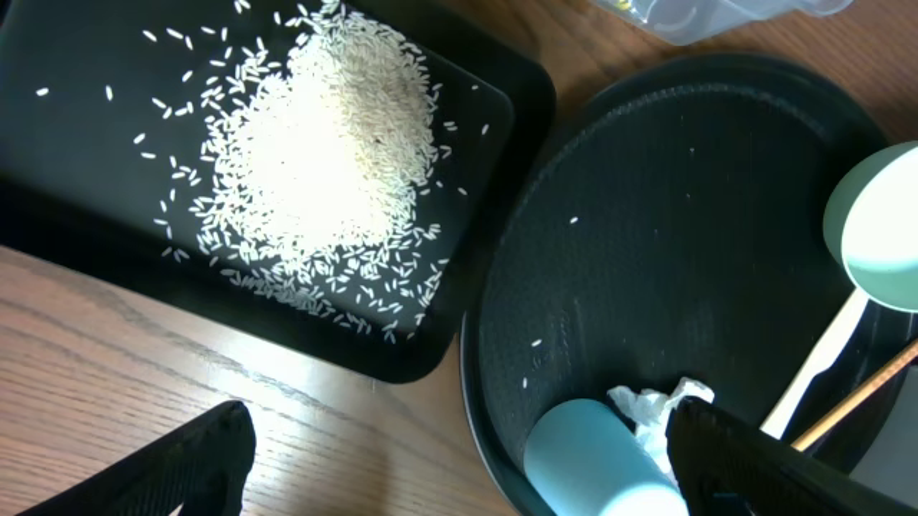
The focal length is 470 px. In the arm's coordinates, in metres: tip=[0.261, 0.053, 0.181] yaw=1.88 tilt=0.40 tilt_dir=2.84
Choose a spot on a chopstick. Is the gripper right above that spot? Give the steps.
Chopstick: at (897, 363)
Where the gripper would land: (385, 274)
Offset right in the picture ≈ 0.390 m
Offset up in the picture ≈ -0.078 m
Picture right, in the arm's axes = (cos(yaw), sin(yaw)) = (cos(1.88), sin(1.88)) = (-0.304, 0.953)
Picture up, in the arm's axes = (-sin(yaw), cos(yaw)) = (-0.953, -0.304)
Move = offset right × picture right + offset up × picture up = 0.390 × (-0.304, 0.953) + (-0.078) × (-0.953, -0.304) = (-0.044, 0.395) m
Goal = tip + move = (0.261, 0.053) + (-0.044, 0.395) = (0.217, 0.448) m
Distance to move = √((-0.044)² + 0.395²) = 0.397 m
Lined up (within 0.02 m)? 0.397 ≥ 0.02, so no
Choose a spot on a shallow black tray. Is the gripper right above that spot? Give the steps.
Shallow black tray: at (81, 194)
Where the gripper would land: (385, 274)
Offset right in the picture ≈ -0.155 m
Offset up in the picture ≈ 0.045 m
Picture right, in the arm's axes = (cos(yaw), sin(yaw)) = (cos(1.88), sin(1.88)) = (-0.304, 0.953)
Picture up, in the arm's axes = (-sin(yaw), cos(yaw)) = (-0.953, -0.304)
Move = offset right × picture right + offset up × picture up = -0.155 × (-0.304, 0.953) + 0.045 × (-0.953, -0.304) = (0.004, -0.161) m
Goal = tip + move = (0.261, 0.053) + (0.004, -0.161) = (0.265, -0.108) m
Distance to move = √(0.004² + (-0.161)²) = 0.161 m
Lined up (within 0.02 m)? 0.161 ≥ 0.02, so no
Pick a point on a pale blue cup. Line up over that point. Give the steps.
Pale blue cup: at (594, 475)
Where the gripper would land: (385, 274)
Offset right in the picture ≈ 0.107 m
Offset up in the picture ≈ -0.106 m
Picture right, in the arm's axes = (cos(yaw), sin(yaw)) = (cos(1.88), sin(1.88)) = (-0.304, 0.953)
Picture up, in the arm's axes = (-sin(yaw), cos(yaw)) = (-0.953, -0.304)
Move = offset right × picture right + offset up × picture up = 0.107 × (-0.304, 0.953) + (-0.106) × (-0.953, -0.304) = (0.068, 0.134) m
Goal = tip + move = (0.261, 0.053) + (0.068, 0.134) = (0.329, 0.187) m
Distance to move = √(0.068² + 0.134²) = 0.150 m
Already lined up (within 0.02 m)? 0.150 ≥ 0.02, so no
